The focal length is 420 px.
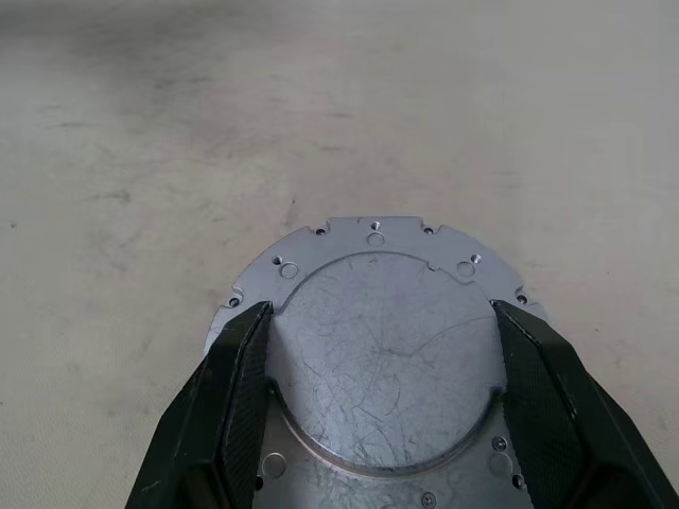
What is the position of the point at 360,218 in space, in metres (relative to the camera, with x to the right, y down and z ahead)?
(0.008, -0.010, 0.120)

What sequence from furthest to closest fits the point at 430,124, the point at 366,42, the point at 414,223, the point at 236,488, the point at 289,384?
the point at 366,42, the point at 430,124, the point at 414,223, the point at 289,384, the point at 236,488

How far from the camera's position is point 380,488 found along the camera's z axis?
0.081 meters

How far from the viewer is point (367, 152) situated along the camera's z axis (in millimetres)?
176

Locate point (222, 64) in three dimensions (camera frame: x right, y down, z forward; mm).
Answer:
(-56, -97, 213)

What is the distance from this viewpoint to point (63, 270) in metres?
0.150

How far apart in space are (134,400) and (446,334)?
0.304ft

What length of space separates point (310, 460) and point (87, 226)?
129mm

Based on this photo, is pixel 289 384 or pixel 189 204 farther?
pixel 189 204

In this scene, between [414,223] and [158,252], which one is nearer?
[414,223]

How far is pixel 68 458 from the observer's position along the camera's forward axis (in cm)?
11.6

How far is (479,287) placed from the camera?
0.105 meters

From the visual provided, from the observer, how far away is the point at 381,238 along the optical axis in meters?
0.115

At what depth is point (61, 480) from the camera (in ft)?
0.369

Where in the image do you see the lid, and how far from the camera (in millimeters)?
[383,350], 96 millimeters

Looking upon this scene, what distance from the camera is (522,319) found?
9.3cm

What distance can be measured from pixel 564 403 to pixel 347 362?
1.72 inches

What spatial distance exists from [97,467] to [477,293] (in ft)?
0.370
